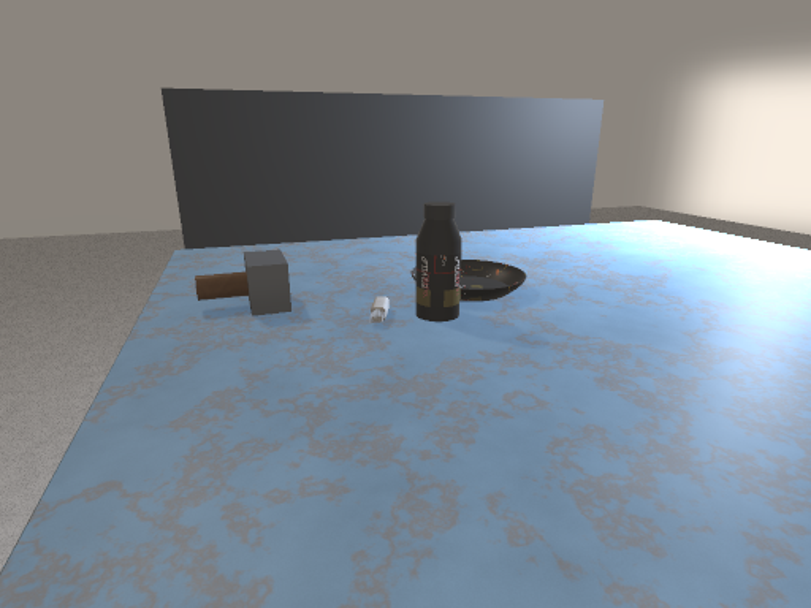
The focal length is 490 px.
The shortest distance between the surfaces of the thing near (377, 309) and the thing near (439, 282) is 28 millimeters.
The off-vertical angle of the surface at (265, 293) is 0°.
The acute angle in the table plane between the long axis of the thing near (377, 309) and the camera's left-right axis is 86°.
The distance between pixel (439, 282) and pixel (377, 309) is 66 millimeters.
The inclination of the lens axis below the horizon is 19°.
